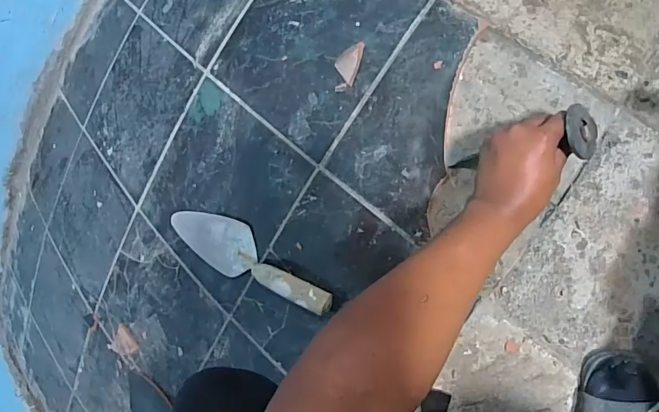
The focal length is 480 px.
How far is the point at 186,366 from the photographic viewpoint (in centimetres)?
84.7

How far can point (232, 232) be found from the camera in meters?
0.770

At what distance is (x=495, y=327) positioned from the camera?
581 millimetres

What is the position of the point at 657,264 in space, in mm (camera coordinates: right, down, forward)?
(399, 80, 485)

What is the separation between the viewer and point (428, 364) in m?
0.346

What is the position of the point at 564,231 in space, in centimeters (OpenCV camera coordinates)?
(29.1, 3.5, 54.3)

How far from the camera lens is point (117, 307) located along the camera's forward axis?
94.7 cm

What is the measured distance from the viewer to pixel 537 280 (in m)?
0.562

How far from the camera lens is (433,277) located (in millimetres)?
377

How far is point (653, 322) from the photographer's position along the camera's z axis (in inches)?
19.13

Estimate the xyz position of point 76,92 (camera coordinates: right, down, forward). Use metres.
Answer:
(-0.662, -0.270, 1.076)

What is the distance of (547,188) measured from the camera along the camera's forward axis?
16.96 inches
